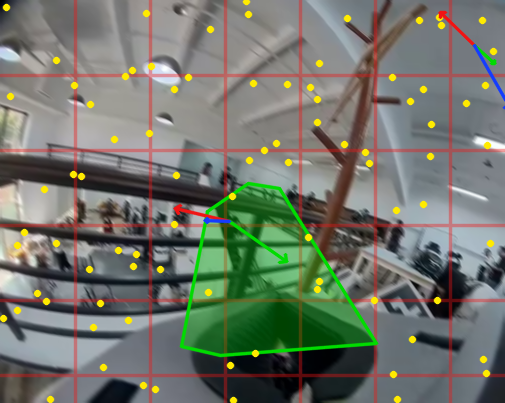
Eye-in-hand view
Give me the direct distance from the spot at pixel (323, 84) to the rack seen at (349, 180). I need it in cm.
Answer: 458 cm
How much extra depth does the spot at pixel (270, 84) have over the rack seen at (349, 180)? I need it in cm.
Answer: Around 409 cm deeper.
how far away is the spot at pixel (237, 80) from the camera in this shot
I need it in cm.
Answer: It's roughly 441 cm from the lens.
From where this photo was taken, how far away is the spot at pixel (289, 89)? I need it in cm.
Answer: Looks like 423 cm.
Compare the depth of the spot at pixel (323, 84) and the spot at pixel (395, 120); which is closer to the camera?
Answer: The spot at pixel (395, 120).
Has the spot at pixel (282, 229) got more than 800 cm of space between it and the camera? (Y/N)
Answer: N
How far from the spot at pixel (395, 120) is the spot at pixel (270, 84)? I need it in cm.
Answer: Roughly 389 cm.
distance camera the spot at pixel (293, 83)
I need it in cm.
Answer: Depth: 387 cm.
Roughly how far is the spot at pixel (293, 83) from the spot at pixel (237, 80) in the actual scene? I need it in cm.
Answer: ~181 cm
